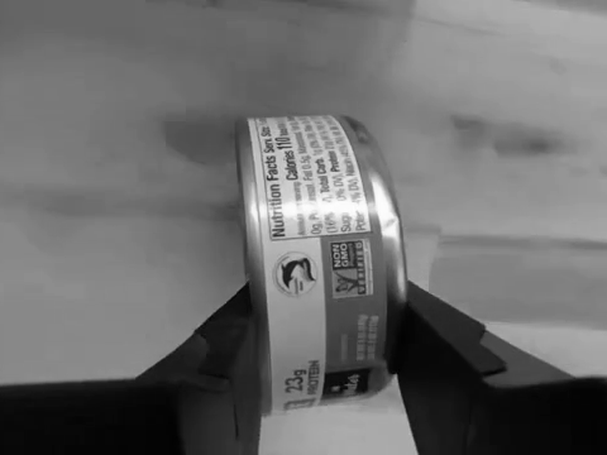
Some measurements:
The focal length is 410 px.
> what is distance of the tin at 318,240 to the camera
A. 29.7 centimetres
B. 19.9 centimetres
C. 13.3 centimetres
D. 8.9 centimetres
D
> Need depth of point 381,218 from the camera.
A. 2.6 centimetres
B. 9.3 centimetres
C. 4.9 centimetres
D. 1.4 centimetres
B
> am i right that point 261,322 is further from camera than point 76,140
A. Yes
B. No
B
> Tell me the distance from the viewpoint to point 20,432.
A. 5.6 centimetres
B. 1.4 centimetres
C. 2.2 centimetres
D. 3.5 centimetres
D
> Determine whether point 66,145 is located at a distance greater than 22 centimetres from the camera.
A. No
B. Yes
A
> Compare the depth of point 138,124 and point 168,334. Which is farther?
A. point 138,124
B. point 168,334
B
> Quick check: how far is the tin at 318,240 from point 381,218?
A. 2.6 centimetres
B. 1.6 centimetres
B
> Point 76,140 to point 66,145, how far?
0.4 centimetres
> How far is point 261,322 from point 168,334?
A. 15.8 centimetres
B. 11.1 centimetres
B
